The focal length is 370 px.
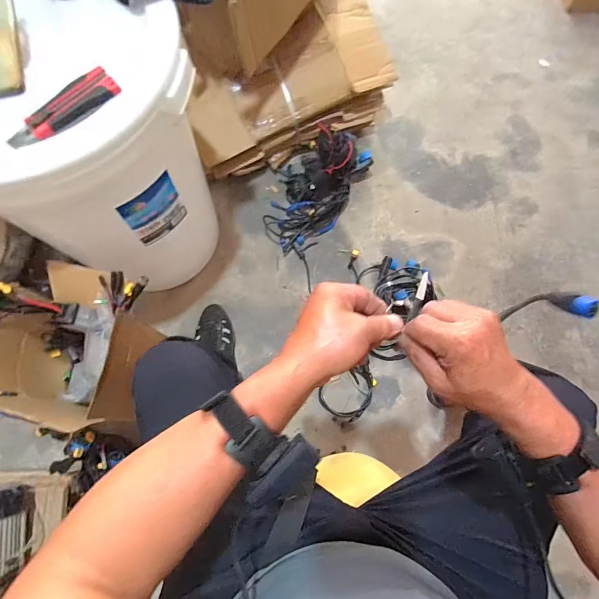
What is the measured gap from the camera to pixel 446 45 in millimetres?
1230

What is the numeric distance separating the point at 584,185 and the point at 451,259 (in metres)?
0.490

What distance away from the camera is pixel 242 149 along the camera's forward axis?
3.413 feet

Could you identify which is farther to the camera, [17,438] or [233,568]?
[17,438]

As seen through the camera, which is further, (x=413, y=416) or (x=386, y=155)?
(x=386, y=155)

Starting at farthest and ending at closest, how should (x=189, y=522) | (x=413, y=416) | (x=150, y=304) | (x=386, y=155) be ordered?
1. (x=386, y=155)
2. (x=150, y=304)
3. (x=413, y=416)
4. (x=189, y=522)

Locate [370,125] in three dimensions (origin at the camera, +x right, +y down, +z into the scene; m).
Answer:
(0.213, -0.498, 1.113)

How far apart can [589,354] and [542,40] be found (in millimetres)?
988

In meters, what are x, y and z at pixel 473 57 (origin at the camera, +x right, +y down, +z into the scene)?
(0.563, -0.764, 1.223)

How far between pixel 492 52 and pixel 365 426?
1234mm

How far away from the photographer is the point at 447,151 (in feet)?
3.620

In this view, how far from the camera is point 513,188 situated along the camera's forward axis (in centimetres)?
108.7

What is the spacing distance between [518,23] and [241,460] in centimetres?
153.7

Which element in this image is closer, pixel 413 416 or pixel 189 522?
pixel 189 522

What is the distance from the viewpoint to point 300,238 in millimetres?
1012

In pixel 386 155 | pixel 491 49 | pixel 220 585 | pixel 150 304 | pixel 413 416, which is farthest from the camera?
pixel 491 49

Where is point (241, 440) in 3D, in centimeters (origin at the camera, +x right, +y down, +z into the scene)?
(-4.4, 11.2, 27.8)

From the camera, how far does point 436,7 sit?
4.208 feet

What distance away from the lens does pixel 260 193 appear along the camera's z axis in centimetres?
109.8

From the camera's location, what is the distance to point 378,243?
1019mm

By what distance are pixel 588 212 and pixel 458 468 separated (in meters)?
0.980

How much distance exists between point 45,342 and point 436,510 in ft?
2.441

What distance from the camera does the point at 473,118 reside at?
3.824ft
